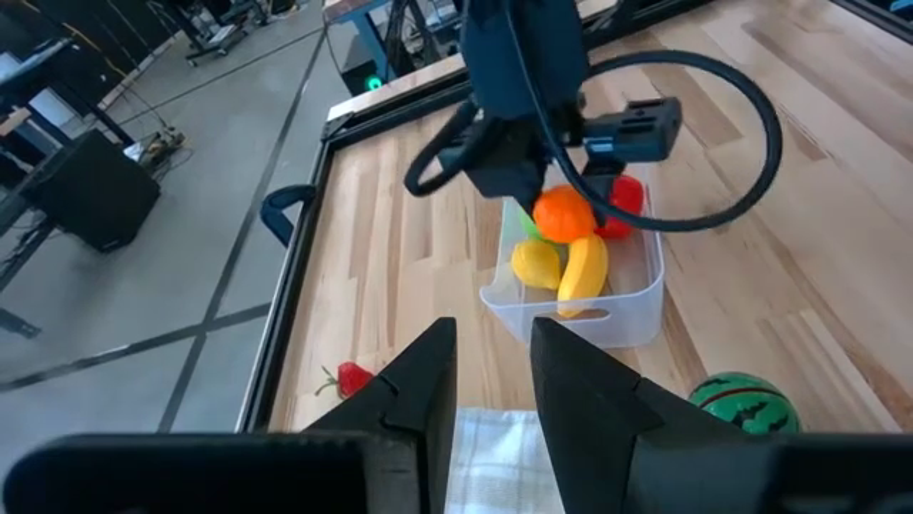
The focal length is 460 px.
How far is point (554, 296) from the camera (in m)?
0.427
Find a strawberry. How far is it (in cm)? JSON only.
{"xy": [353, 376], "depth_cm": 44.5}
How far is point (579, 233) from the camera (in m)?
0.383
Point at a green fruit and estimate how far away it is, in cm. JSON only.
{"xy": [733, 394], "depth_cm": 27.0}
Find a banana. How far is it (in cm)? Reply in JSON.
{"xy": [588, 252], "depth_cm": 39.2}
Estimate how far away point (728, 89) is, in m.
0.529
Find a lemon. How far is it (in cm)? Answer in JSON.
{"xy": [534, 259], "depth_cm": 41.2}
